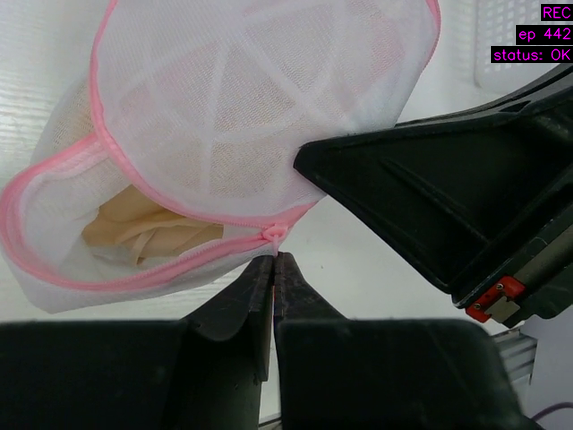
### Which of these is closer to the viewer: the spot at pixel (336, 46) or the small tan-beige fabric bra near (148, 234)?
the spot at pixel (336, 46)

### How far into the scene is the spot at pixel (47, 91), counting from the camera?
20.7cm

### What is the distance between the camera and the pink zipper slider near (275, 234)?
15.1cm

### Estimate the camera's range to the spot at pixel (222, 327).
7.1cm

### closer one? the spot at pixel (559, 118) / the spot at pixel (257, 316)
the spot at pixel (257, 316)

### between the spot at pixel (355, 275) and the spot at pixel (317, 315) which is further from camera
the spot at pixel (355, 275)

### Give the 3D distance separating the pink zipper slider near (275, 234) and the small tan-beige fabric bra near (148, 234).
7.1cm

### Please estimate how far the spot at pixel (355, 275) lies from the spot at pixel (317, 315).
29.8cm

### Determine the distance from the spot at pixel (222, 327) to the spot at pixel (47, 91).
21.3cm

